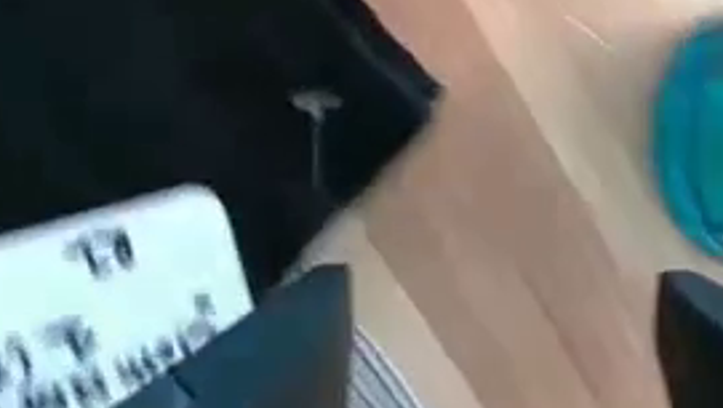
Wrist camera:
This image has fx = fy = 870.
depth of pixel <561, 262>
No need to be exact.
approximately 19 centimeters
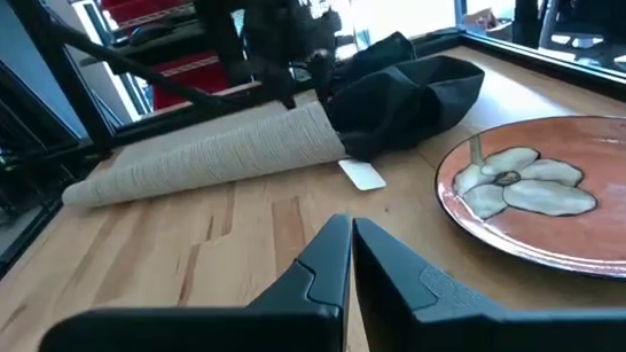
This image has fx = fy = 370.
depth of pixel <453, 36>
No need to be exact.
approximately 74 centimeters
